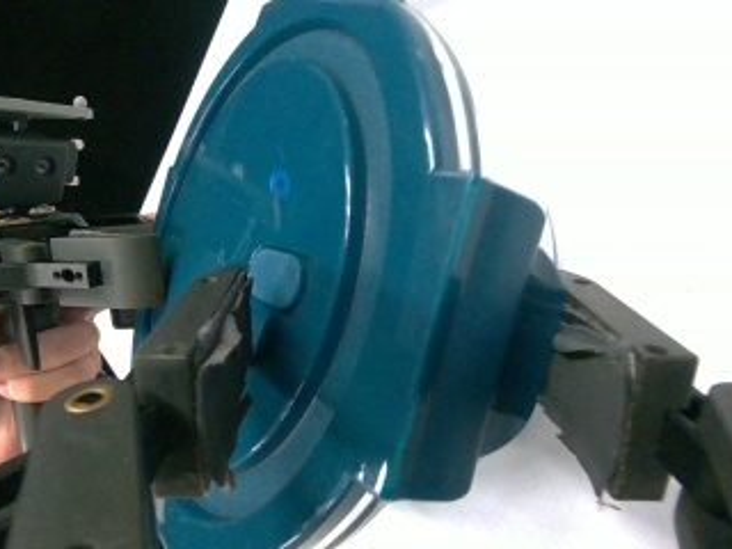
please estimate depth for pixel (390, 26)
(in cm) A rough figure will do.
roughly 9 centimetres
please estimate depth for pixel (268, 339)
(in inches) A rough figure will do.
roughly 4 inches
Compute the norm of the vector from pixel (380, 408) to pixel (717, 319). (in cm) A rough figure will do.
roughly 9 centimetres
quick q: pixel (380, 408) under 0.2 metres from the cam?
yes
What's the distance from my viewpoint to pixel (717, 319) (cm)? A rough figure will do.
roughly 11 centimetres
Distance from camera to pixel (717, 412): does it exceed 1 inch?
yes
